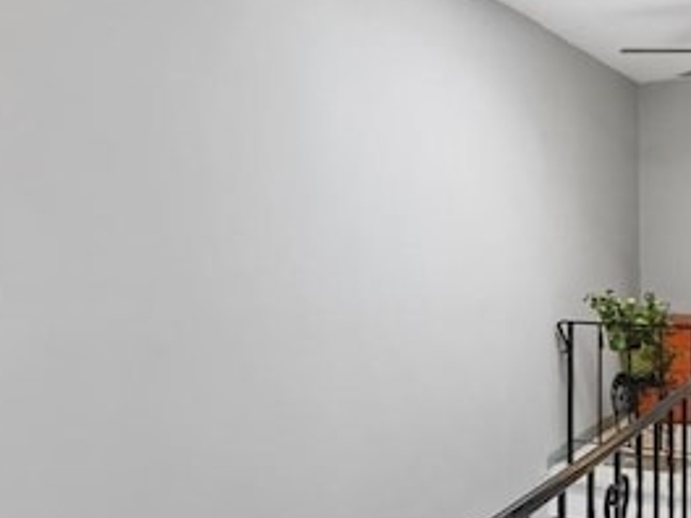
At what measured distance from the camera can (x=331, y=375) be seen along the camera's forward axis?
299 centimetres

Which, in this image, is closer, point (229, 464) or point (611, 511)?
point (611, 511)

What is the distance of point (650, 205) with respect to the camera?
6.33 metres

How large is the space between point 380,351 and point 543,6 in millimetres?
2236

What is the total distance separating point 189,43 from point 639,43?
11.7ft

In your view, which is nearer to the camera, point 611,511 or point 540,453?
point 611,511

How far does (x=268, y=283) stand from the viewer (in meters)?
2.71

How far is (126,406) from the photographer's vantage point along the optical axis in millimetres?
2224

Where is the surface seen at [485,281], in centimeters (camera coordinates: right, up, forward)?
(71, -11, 409)

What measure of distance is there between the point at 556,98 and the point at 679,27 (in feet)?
2.63

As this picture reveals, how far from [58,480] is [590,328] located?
3.91 metres

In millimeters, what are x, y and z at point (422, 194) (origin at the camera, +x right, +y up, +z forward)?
(345, 277, 3564)

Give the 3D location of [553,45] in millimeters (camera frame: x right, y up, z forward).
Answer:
(1275, 1296, 4936)

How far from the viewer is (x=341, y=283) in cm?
306

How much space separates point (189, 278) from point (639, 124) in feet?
16.3

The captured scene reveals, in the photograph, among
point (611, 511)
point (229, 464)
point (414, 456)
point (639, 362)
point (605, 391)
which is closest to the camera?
point (611, 511)

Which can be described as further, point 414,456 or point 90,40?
point 414,456

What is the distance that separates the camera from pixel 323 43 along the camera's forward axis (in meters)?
2.98

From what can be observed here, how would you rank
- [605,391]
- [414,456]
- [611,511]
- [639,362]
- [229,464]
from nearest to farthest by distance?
[611,511] → [229,464] → [414,456] → [639,362] → [605,391]

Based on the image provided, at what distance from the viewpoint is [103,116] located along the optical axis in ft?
7.15

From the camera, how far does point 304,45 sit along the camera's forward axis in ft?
9.49

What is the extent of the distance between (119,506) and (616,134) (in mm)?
4792

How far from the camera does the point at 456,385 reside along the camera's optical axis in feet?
12.5
